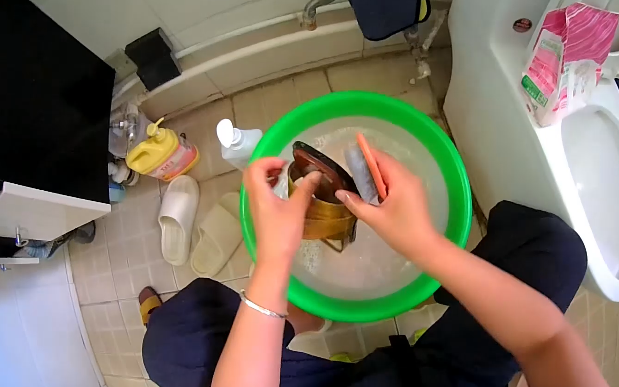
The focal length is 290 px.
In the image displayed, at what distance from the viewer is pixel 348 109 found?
0.441 m

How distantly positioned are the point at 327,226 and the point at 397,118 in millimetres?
222

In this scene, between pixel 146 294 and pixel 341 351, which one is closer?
pixel 341 351

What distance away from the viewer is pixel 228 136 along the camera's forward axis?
0.497 meters

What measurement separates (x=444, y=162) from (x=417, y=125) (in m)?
0.078

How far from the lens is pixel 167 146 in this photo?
2.111ft

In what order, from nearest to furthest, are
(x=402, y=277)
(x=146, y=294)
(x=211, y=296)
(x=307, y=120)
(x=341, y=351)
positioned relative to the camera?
(x=211, y=296) < (x=307, y=120) < (x=402, y=277) < (x=341, y=351) < (x=146, y=294)

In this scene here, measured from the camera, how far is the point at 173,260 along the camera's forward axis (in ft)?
2.481

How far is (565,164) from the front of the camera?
31.6 centimetres

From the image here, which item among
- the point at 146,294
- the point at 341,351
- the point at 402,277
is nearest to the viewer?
the point at 402,277

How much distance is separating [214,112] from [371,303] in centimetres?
73.0

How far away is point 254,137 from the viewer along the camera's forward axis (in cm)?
55.8

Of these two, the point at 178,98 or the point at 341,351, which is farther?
the point at 178,98

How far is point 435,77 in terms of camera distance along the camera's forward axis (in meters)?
0.718

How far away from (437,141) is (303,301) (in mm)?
339

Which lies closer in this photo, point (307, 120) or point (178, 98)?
point (307, 120)

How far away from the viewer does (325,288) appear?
21.24 inches

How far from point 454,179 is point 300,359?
412 millimetres

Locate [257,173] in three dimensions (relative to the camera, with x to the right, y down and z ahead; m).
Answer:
(-0.060, -0.023, 0.321)

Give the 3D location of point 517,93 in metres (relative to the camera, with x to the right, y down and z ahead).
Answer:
(0.330, -0.167, 0.348)

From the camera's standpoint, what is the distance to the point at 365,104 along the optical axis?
43.7 centimetres

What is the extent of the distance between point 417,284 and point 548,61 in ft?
1.312

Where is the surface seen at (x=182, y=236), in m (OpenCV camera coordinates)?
(-0.371, 0.120, 0.759)
